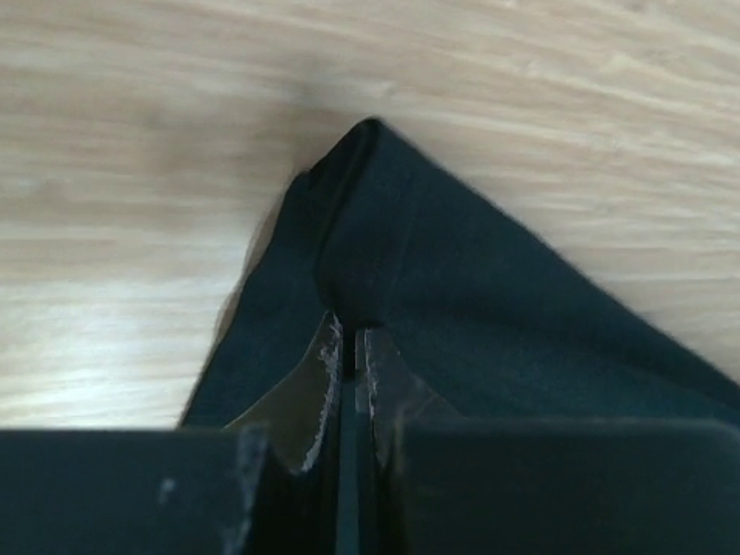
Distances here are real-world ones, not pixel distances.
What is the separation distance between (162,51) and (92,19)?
1.9cm

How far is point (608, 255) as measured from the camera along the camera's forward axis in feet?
0.940

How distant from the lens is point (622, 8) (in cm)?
24.0

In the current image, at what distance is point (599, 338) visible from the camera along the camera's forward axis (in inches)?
11.58

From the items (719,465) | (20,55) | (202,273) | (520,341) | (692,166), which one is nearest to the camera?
(719,465)

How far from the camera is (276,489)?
0.138 feet

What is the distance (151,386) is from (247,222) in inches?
2.39

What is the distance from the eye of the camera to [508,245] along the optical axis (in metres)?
0.245

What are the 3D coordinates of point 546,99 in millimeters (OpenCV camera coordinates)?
(69, -70, 236)

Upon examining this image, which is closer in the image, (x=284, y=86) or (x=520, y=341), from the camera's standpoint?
(x=284, y=86)

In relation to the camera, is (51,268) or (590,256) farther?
(590,256)

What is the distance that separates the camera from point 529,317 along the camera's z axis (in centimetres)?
26.7

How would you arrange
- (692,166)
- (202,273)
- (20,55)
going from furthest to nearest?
(692,166) > (202,273) > (20,55)

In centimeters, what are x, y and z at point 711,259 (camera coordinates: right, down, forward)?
(18.7, -1.0, 33.3)

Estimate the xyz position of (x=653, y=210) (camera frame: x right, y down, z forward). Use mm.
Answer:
(138, -33, 293)

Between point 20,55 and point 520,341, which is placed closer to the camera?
point 20,55

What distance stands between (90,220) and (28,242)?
1.7cm

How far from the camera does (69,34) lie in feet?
0.492

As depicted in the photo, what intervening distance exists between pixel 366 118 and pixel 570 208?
0.363 feet

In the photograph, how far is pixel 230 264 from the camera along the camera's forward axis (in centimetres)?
19.4

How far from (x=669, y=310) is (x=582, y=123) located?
13.5 centimetres

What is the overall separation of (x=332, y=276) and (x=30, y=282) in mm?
91

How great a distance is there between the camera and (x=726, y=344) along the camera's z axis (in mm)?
373
